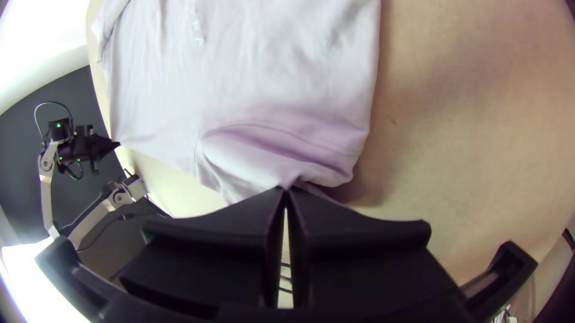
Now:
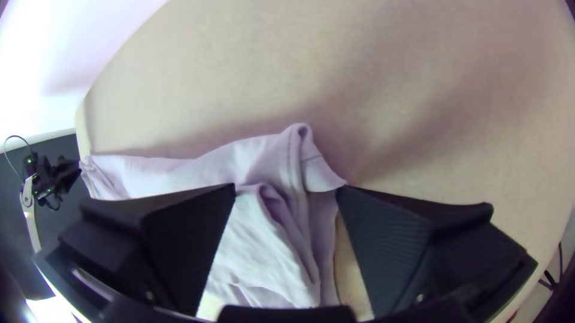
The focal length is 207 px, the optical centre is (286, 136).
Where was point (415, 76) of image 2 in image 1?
out of view
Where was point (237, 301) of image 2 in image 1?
out of view
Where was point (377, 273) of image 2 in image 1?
on the gripper
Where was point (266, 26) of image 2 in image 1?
out of view
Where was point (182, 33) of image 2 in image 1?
out of view
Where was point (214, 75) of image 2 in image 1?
out of view
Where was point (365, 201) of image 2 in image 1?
on the gripper
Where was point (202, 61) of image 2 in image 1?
out of view
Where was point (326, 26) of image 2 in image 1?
out of view
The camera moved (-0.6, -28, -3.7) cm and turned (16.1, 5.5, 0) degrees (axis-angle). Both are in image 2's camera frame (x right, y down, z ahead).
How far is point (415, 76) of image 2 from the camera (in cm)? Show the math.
In image 1: out of view, so can't triangulate
Depth ~ 9.1 cm
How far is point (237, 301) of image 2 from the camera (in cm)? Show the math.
In image 1: out of view, so can't triangulate
Depth ~ 15.4 cm
